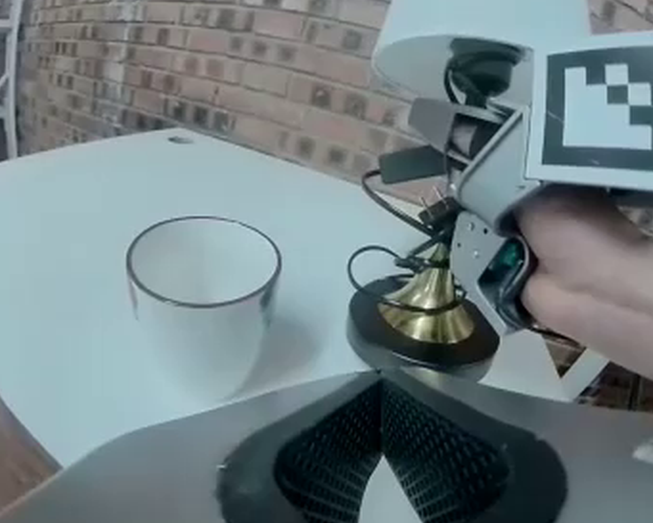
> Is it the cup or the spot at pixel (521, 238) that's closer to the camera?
The spot at pixel (521, 238), it seems.
